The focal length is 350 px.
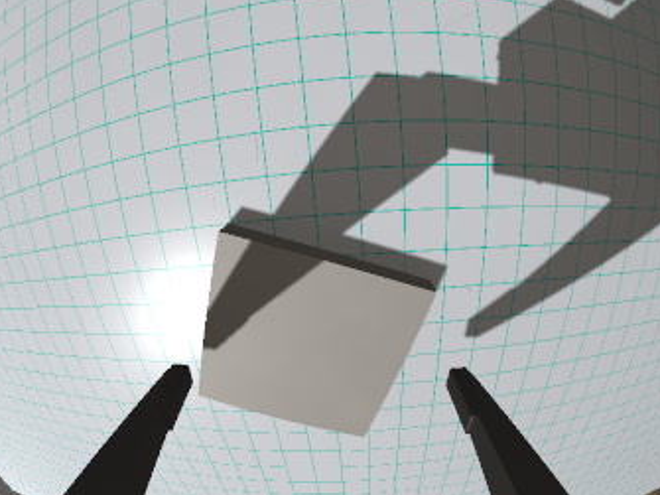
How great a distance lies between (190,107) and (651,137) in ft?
0.562

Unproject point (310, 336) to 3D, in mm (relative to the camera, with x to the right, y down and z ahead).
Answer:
(-7, 30, 115)

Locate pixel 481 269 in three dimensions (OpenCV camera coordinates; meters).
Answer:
(0.053, 0.007, 0.116)

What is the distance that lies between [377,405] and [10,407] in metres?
0.258

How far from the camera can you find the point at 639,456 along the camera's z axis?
0.520 ft

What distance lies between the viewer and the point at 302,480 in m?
0.158

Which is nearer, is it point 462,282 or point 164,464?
point 462,282

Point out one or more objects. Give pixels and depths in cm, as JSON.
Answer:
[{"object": "tile", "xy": [306, 330], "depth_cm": 11.4}]

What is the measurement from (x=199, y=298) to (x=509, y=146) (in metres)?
0.120

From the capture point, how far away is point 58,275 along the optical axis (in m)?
0.122

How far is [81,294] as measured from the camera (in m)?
0.125

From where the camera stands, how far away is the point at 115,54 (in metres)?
0.094

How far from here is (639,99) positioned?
90 millimetres

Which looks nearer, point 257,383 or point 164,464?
point 257,383

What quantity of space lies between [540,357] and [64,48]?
22.9 cm

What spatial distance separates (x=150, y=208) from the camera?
0.112m

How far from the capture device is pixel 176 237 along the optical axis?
115mm
